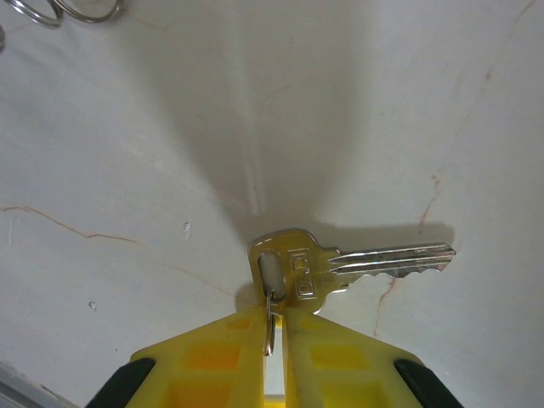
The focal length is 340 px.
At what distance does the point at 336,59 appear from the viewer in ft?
0.251

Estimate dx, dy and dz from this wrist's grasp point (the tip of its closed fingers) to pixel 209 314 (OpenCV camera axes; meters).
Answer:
(-0.021, 0.001, 0.012)

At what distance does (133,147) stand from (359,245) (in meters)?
0.068

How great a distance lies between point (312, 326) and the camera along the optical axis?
7.9cm

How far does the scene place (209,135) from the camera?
0.288 ft

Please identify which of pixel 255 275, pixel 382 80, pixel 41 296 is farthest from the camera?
pixel 41 296

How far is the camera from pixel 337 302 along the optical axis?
95 mm

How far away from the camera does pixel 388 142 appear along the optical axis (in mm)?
80

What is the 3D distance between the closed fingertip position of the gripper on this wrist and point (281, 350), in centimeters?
1.6

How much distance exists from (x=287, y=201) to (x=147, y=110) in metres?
0.045

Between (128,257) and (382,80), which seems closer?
(382,80)

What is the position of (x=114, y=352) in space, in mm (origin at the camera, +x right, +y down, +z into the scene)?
(-56, 54, 120)

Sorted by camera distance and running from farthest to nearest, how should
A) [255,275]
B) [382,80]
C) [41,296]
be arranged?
1. [41,296]
2. [255,275]
3. [382,80]

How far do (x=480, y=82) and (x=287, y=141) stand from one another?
1.76 inches

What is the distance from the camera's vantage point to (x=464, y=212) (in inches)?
3.19

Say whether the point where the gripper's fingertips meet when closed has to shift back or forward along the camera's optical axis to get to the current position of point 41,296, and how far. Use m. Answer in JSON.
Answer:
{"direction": "forward", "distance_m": 0.024}

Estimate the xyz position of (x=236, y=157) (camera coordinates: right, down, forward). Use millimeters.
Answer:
(-9, -12, 88)

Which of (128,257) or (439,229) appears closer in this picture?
(439,229)

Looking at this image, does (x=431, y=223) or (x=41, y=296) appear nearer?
(x=431, y=223)

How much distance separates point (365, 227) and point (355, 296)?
0.069 ft

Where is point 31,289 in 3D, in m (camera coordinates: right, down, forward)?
(-0.086, 0.031, 0.118)

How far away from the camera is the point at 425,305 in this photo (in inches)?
3.56

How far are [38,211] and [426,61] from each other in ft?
0.391

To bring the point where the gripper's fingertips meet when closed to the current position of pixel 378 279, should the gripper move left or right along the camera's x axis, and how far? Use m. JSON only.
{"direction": "right", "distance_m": 0.028}

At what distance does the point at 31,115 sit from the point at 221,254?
2.71 inches

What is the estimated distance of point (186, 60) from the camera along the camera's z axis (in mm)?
83

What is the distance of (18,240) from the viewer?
0.113 m
